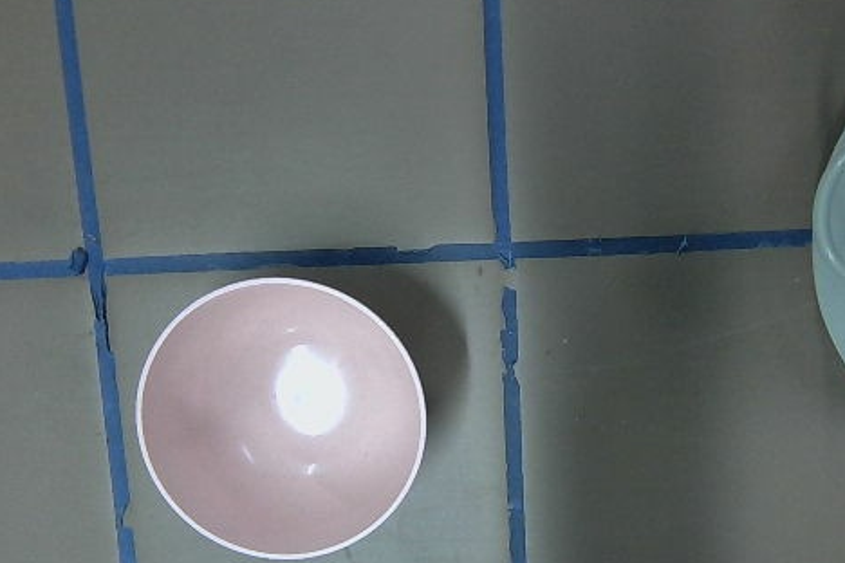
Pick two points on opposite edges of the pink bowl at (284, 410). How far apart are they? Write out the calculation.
Real size ≈ 14.9 cm
Opposite edges: (280, 278), (280, 558)
Apparent size = 558 − 278 = 280 px
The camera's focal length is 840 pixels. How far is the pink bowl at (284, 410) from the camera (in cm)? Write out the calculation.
Distance = focal length × real size / apparent size = 840 × 14.9 / 280 = 44.7 cm
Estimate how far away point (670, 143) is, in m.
0.48
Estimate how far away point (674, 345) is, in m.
0.49
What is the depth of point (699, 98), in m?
0.47
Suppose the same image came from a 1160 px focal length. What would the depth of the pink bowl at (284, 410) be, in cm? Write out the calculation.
Distance = focal length × real size / apparent size = 1160 × 14.9 / 280 = 61.7 cm
